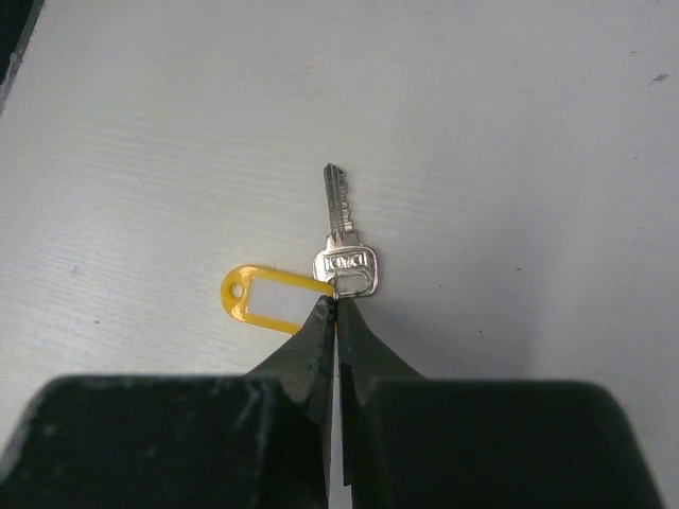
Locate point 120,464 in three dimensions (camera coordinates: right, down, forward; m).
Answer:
(-0.016, 0.015, 0.030)

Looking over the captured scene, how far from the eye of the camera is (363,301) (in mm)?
154

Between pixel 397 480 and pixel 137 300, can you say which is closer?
pixel 397 480

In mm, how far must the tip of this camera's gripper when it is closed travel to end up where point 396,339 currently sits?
25

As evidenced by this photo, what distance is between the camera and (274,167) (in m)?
0.17

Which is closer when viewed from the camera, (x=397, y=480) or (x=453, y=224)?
(x=397, y=480)

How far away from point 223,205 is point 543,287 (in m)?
0.13

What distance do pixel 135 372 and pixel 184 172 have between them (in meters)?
0.08

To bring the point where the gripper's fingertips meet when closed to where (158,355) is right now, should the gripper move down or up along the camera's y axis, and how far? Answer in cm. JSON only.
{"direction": "down", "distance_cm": 2.1}

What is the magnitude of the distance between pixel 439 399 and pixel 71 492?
0.092ft

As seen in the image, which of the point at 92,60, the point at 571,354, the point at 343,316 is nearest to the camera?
the point at 343,316

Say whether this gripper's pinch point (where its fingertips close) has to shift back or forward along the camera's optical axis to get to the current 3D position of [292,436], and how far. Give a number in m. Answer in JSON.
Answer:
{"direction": "back", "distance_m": 0.106}

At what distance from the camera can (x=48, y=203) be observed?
0.593 ft

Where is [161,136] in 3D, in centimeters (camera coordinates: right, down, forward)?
(-7.8, -5.3, 17.8)

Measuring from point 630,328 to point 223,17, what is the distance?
0.675 feet

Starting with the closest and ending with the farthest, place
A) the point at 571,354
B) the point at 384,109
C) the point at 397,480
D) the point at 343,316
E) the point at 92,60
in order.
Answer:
the point at 397,480 < the point at 343,316 < the point at 571,354 < the point at 384,109 < the point at 92,60

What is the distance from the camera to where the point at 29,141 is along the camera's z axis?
0.19 meters

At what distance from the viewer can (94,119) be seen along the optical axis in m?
0.18

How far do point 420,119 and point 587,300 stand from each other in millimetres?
91

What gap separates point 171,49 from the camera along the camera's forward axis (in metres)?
0.18

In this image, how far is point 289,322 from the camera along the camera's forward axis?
0.514ft

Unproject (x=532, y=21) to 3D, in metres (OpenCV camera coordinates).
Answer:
(0.076, -0.094, 0.162)

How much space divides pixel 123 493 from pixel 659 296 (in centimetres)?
16.7

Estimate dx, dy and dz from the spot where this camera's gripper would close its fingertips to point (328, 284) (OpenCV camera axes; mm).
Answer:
(-3, -7, 7)

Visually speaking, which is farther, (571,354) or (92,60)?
(92,60)

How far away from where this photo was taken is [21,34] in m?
0.20

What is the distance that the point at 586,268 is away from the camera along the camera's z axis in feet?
0.48
